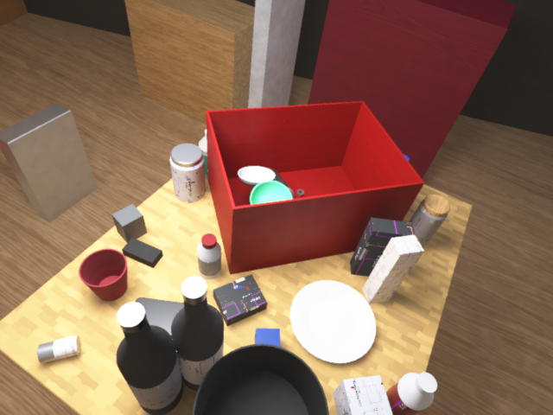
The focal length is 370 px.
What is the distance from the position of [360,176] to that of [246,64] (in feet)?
5.321

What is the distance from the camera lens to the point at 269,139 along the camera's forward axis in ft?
3.100

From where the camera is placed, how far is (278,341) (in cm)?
68.3

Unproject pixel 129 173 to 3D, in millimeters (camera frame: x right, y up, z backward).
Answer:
(-899, 208, -2251)

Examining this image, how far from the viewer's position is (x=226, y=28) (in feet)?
6.889

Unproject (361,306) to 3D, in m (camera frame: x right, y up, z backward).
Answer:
(0.181, -0.211, -0.786)

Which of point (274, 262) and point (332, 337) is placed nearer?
point (332, 337)

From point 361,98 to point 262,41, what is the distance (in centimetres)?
68.0

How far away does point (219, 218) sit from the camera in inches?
33.59

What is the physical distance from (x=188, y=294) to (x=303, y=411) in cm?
35.7

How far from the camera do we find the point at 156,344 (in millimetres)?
477

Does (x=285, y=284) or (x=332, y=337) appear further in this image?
(x=285, y=284)

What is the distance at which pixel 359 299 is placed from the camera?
795mm

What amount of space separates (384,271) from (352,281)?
130 millimetres

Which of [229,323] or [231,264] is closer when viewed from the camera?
[229,323]

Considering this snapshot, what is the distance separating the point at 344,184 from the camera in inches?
41.22

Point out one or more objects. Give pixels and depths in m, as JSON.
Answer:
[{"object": "battery", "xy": [59, 348], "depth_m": 0.642}, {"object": "jar", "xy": [429, 217], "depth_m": 0.822}, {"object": "block", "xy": [143, 252], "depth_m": 0.799}, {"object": "plate", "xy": [333, 322], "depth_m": 0.764}]

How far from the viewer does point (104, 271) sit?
0.760 meters
